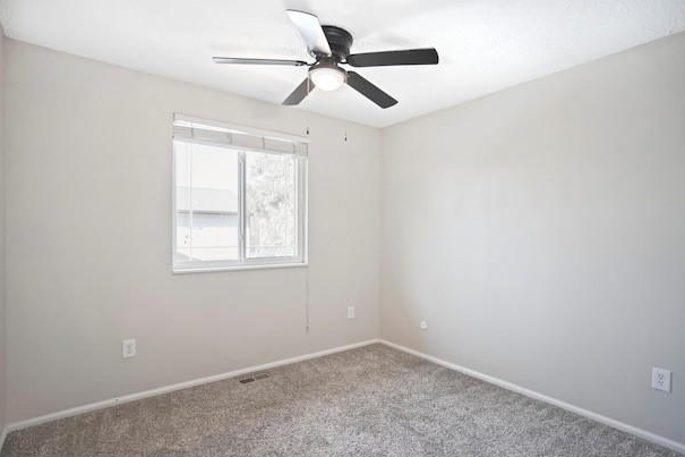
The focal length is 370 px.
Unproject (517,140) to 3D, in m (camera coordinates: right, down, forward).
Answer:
(1.36, -0.69, 2.90)

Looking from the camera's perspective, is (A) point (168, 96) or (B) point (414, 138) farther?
(B) point (414, 138)

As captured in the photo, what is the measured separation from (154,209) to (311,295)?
1.60m

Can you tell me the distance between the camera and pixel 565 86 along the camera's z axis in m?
2.61

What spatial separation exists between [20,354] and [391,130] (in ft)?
11.6

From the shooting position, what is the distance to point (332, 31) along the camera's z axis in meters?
2.11

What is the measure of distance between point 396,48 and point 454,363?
8.61 ft

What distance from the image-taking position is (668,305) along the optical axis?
215 cm

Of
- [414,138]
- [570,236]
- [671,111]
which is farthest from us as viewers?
[414,138]

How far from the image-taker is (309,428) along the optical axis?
2.32 meters

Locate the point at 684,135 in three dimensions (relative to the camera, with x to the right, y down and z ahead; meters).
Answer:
(1.94, -0.53, 2.11)

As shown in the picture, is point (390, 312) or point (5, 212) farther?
point (390, 312)

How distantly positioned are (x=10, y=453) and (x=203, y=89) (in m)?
2.61

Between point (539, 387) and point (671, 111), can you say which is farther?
point (539, 387)

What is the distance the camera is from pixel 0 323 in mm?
2130

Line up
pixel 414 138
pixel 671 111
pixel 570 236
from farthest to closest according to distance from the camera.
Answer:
pixel 414 138, pixel 570 236, pixel 671 111

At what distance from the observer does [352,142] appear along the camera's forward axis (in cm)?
392

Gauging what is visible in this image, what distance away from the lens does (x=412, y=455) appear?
80.5 inches

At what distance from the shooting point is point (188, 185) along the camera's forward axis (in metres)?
3.03

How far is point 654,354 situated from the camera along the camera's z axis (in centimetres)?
219

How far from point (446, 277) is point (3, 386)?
324cm

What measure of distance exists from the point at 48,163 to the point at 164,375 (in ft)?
5.45

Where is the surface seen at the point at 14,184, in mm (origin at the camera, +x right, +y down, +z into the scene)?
(-1994, -268, 2294)
